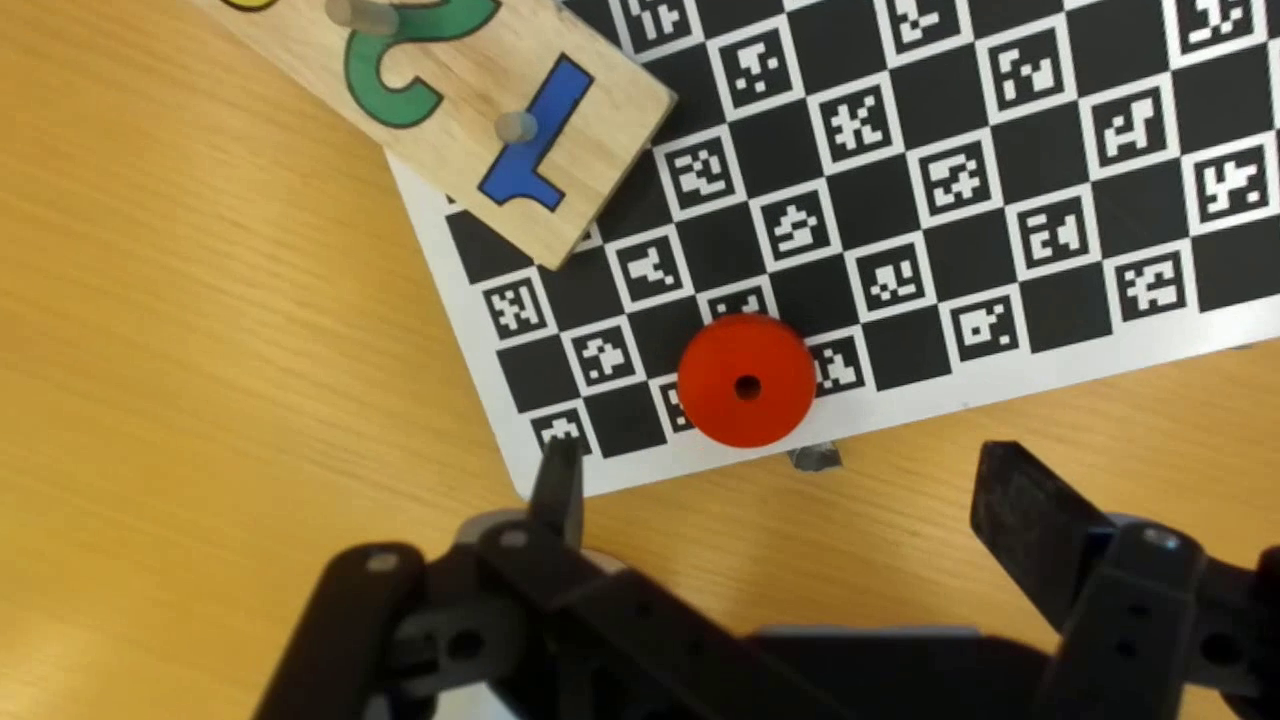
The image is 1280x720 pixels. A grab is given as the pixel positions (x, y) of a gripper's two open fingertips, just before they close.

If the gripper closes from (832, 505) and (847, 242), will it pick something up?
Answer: No

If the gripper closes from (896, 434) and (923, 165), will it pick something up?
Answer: No

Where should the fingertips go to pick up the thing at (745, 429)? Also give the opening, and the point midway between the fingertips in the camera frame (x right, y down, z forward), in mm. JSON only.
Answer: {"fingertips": [[639, 379], [855, 372]], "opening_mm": 59, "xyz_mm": [28, 3, 200]}

